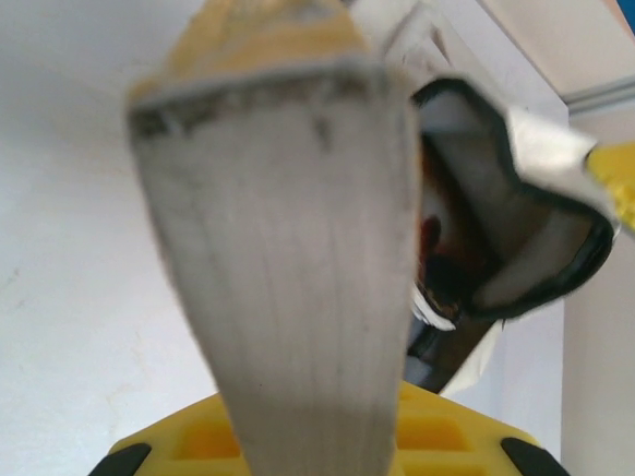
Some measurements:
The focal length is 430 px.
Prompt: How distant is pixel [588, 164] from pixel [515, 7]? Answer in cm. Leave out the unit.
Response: 50.0

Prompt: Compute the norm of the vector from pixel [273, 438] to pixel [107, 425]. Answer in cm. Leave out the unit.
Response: 25.0

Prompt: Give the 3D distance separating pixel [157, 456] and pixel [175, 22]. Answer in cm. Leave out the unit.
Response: 31.0

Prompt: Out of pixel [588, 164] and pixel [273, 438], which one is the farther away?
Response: pixel [588, 164]

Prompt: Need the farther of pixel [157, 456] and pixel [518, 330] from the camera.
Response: pixel [518, 330]

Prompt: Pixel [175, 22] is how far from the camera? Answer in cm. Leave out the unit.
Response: 29.9

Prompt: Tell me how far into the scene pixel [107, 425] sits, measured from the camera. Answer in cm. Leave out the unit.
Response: 25.4

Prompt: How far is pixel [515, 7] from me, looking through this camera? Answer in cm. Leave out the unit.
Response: 63.4

